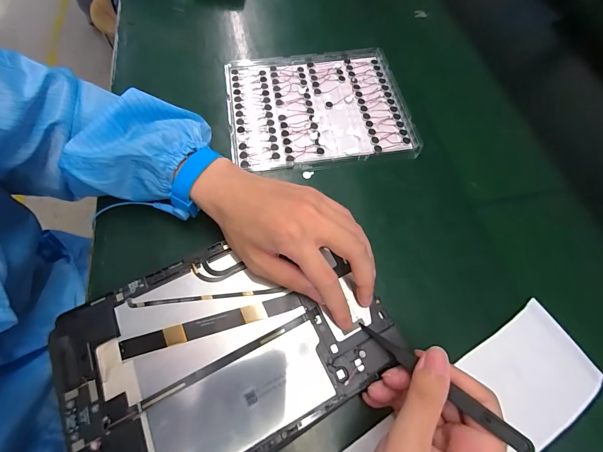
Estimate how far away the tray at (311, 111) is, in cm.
38.3
